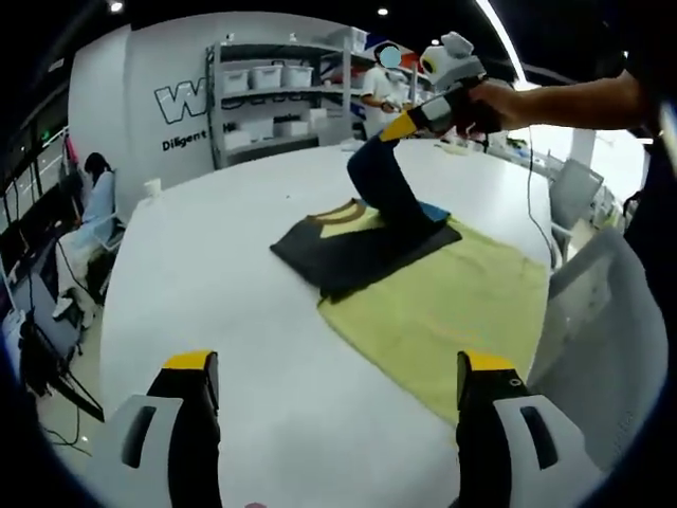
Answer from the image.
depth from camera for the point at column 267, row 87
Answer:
About 162.7 centimetres.
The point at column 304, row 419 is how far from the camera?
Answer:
About 15.3 centimetres.
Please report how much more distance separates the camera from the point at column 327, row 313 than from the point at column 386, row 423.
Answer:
About 10.3 centimetres.
